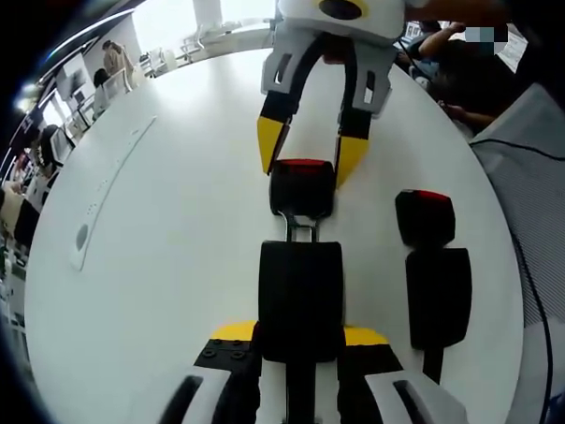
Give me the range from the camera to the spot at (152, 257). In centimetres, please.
14.6 centimetres from the camera.
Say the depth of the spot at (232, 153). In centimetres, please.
About 20.1 centimetres from the camera.
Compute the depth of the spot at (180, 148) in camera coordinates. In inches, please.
I'd estimate 8.7 inches.
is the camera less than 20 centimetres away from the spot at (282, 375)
Yes.
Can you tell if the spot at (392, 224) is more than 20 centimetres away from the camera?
No.
